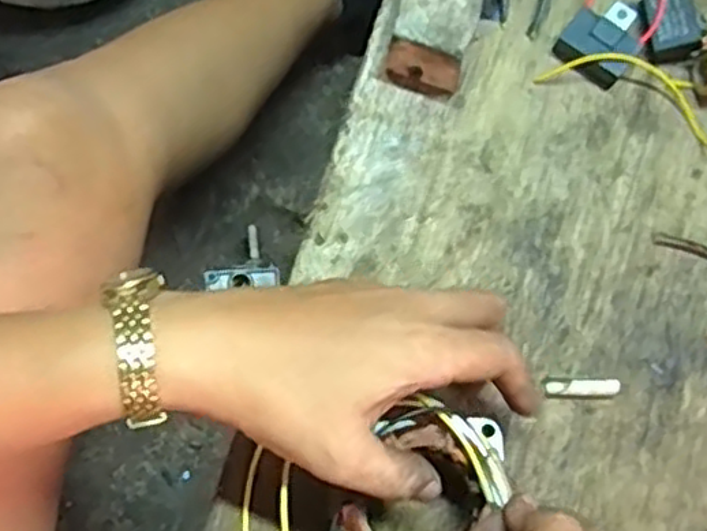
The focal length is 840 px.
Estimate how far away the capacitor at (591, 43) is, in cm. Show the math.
Endpoints: (631, 6), (584, 77)
True span ≈ 4.3 cm
Span in pixels = √((631 − 584)² + (77 − 6)²) = 85 px
Distance = focal length × true span / span in pixels = 840 × 4.3 / 85 = 42.5 cm
